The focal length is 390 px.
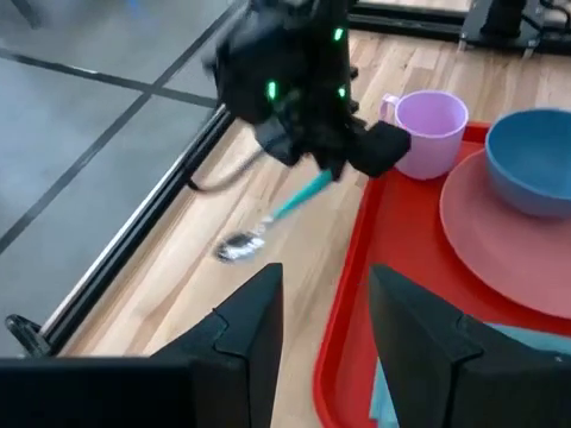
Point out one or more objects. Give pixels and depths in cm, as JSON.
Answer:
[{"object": "teal-handled spoon", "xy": [269, 224], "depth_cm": 51.5}]

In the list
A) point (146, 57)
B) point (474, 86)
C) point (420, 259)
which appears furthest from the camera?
point (146, 57)

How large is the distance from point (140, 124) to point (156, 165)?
1.119 feet

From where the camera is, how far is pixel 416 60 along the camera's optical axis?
691 millimetres

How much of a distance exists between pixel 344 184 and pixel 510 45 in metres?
0.422

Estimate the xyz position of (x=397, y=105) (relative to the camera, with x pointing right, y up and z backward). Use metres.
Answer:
(0.139, 0.135, -0.474)

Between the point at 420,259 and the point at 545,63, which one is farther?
the point at 545,63

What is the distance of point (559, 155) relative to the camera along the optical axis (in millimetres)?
476

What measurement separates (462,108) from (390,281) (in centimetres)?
43.9

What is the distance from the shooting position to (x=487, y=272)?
414 mm

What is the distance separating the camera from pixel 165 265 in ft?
1.634

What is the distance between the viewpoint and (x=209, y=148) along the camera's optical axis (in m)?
0.610

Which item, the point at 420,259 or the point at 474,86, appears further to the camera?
the point at 474,86

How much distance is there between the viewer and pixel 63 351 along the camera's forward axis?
450 mm

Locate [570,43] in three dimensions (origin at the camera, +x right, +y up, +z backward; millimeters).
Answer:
(483, 289, -636)

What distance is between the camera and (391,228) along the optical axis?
0.480 meters

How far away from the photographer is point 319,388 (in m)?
0.366

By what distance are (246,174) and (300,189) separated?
0.289 feet
